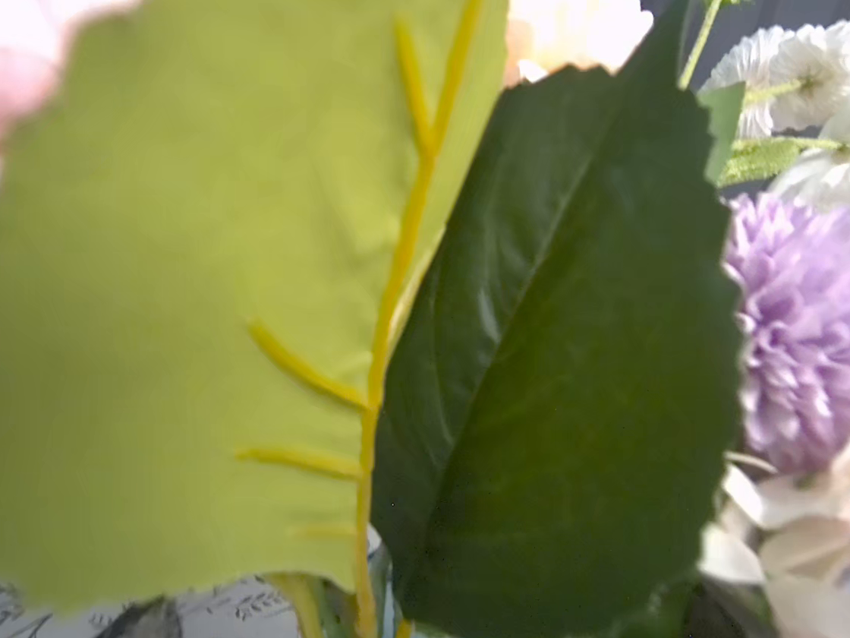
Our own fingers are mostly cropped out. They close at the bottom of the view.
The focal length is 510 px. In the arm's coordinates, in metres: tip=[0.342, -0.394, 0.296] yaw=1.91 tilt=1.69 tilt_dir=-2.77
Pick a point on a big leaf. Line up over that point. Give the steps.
Big leaf: at (214, 242)
Where the gripper would land: below the image
Offset right in the image ≈ -0.038 m
Offset up in the image ≈ -0.012 m, after correcting for the viewing angle (in raw pixels, the point is above the landing spot)
Image right, in the arm's axes = (cos(yaw), sin(yaw)) = (cos(1.91), sin(1.91)) = (-0.333, 0.943)
Image up, in the arm's axes = (-sin(yaw), cos(yaw)) = (-0.943, -0.333)
Move = offset right · image right + offset up · image up = -0.038 · (-0.333, 0.943) + (-0.012) · (-0.943, -0.333) = (0.024, -0.032) m
New position = tip + move = (0.342, -0.394) + (0.024, -0.032) = (0.366, -0.426) m
Distance to move = √(0.024² + (-0.032)²) = 0.040 m
Lined up before moving (within 0.02 m)? 0.040 ≥ 0.02, so no
